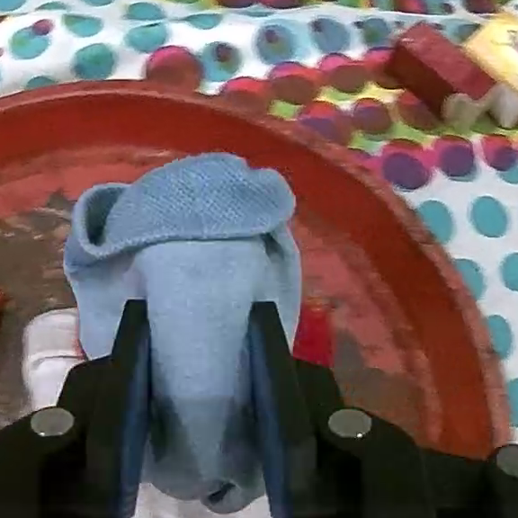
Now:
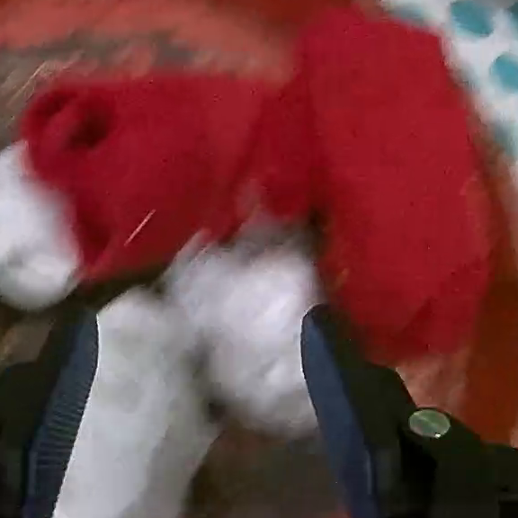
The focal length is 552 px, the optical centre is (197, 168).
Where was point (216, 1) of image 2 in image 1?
hidden
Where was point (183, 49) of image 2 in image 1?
hidden
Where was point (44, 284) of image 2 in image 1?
hidden
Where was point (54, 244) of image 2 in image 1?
hidden
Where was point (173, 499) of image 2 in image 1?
out of view
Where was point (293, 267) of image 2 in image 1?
hidden
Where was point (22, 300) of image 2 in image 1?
hidden
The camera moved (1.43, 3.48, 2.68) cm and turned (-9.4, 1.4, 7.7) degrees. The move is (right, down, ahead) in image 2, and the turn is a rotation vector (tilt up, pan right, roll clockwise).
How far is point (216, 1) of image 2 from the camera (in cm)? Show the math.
In image 1: hidden, so can't triangulate
Depth ≈ 24.2 cm
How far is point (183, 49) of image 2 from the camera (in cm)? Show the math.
In image 1: hidden, so can't triangulate
Depth ≈ 23.6 cm
